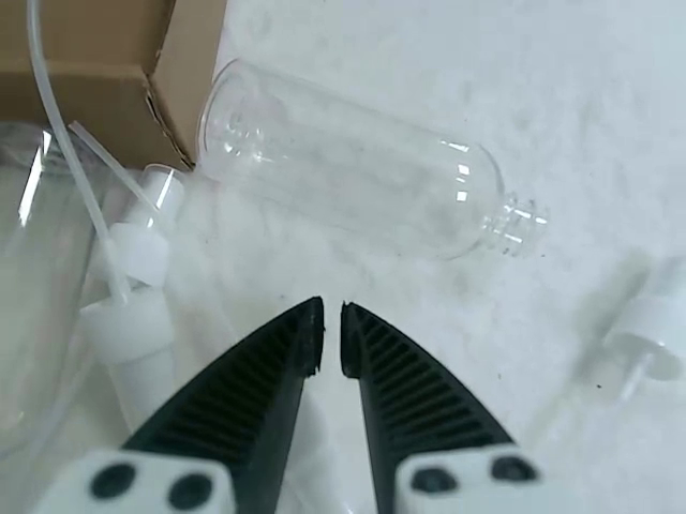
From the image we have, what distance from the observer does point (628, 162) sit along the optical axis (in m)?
0.195

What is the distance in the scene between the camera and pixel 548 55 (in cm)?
21.1

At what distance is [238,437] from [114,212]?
0.392 ft

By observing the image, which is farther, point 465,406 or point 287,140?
point 287,140

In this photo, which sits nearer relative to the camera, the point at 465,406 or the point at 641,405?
the point at 465,406

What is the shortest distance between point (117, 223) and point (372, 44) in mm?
126

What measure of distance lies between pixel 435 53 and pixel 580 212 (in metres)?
0.090

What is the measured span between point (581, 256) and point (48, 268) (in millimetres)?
189

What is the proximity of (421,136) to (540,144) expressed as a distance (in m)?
0.048

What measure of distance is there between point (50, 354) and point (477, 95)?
0.607ft

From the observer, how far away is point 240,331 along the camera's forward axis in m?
0.165

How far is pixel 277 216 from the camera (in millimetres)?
180

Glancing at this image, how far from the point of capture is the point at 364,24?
0.693 feet

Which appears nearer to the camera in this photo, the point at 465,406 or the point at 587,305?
the point at 465,406

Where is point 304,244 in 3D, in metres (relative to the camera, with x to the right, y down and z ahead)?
(-0.017, -0.005, 0.176)

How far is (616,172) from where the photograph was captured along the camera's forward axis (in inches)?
7.61

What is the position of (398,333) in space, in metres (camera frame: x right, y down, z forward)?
(0.012, 0.019, 0.122)

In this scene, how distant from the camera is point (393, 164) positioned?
188 millimetres

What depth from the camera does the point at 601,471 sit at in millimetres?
157

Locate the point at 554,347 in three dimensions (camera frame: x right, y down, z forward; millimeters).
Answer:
(71, 31, 169)

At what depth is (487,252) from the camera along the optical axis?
0.179 metres
